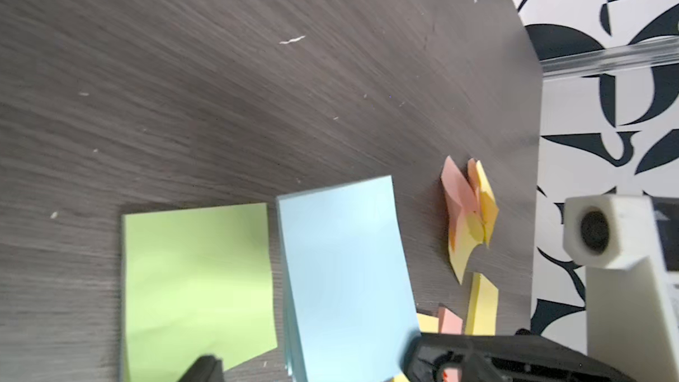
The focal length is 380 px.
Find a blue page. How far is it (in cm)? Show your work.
Pixel: (350, 312)
Edges: (286, 307), (410, 284)
Size in the image = sqrt((410 - 286)^2 + (307 - 284)^2) = 126 px
Real size ≈ 5.3 cm
Distance = focal length * real size / size in the image = 380 * 5.3 / 126 = 16.0 cm
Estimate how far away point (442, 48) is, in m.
0.411
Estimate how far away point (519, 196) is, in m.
0.646
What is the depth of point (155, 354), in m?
0.163
